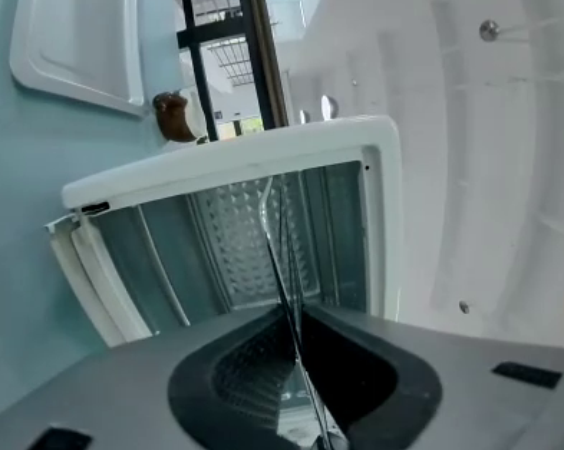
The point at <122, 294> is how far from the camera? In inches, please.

6.6 inches.

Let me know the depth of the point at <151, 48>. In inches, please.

11.8 inches.

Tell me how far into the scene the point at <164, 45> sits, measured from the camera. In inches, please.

13.8 inches.

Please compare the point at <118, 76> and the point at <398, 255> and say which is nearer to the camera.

The point at <398, 255>.

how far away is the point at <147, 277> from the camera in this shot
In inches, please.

8.2 inches.

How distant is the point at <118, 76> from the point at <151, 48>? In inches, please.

6.4 inches.

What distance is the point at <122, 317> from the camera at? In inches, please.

6.5 inches.

